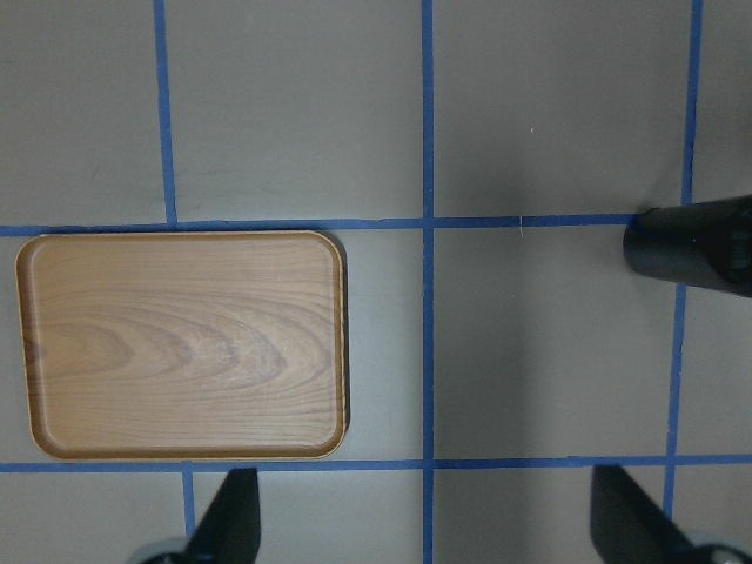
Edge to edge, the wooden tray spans 311 millimeters.
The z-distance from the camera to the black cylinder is 380 millimeters.
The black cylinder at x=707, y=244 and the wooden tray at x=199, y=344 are 440 millimeters apart.
